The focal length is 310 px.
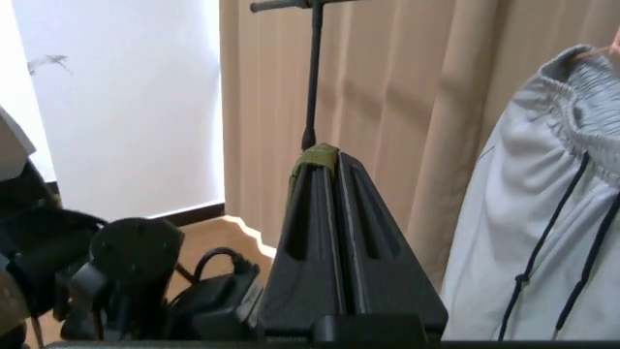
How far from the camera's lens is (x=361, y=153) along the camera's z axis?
90.5 cm

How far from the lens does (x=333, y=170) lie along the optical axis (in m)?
0.116
